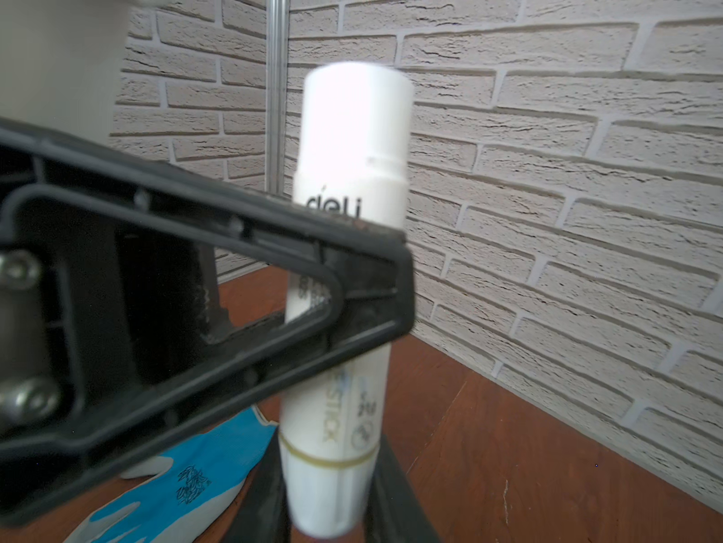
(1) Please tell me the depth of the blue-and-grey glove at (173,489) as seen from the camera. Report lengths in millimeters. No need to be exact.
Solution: 305
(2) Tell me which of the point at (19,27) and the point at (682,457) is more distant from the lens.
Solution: point at (682,457)
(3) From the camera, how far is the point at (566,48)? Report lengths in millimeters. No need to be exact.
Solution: 418
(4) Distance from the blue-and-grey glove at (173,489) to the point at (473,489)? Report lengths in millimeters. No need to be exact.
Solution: 343
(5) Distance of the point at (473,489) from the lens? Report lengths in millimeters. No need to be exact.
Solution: 392
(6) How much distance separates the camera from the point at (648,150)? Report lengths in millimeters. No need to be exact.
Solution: 409
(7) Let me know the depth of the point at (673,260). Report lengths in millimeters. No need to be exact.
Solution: 427
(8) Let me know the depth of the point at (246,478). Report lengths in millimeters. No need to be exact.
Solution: 339
